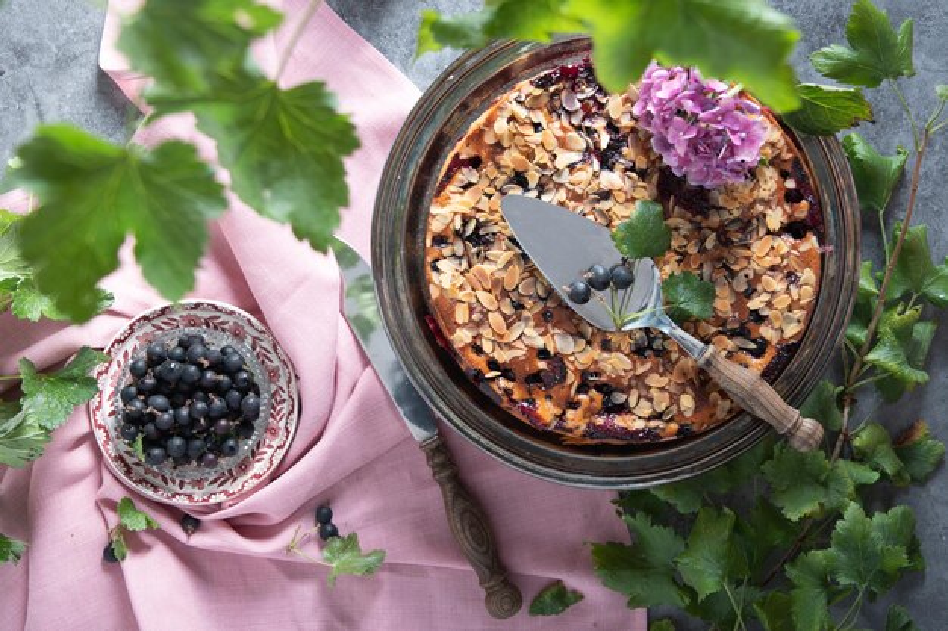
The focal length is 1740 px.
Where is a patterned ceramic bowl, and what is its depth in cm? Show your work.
Pixel: (250, 450)
Opposite edges: (176, 503), (223, 304)
Size in pixels = sqrt((223 - 176)^2 + (503 - 304)^2) = 204 px
Actual size ≈ 13.7 cm
Distance from the camera = focal length * actual size / size in pixels = 1740 * 13.7 / 204 = 116.9 cm
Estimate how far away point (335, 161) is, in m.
0.674
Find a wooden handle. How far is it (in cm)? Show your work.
Pixel: (473, 533)
Opposite edges: (429, 439), (509, 616)
Size in pixels = sqrt((509 - 429)^2 + (616 - 439)^2) = 194 px
Actual size ≈ 12.9 cm
Distance from the camera = focal length * actual size / size in pixels = 1740 * 12.9 / 194 = 115.7 cm
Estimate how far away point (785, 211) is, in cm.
105.2
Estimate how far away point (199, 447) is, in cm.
115.5
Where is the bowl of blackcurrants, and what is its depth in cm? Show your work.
Pixel: (194, 403)
Opposite edges: (124, 481), (265, 327)
Size in pixels = sqrt((265 - 124)^2 + (481 - 327)^2) = 209 px
Actual size ≈ 14.0 cm
Distance from the camera = focal length * actual size / size in pixels = 1740 * 14.0 / 209 = 116.6 cm
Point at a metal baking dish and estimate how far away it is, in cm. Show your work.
Pixel: (480, 406)
Opposite edges: (376, 202), (803, 397)
Size in pixels = sqrt((803 - 376)^2 + (397 - 202)^2) = 469 px
Actual size ≈ 29.5 cm
Distance from the camera = focal length * actual size / size in pixels = 1740 * 29.5 / 469 = 109.4 cm
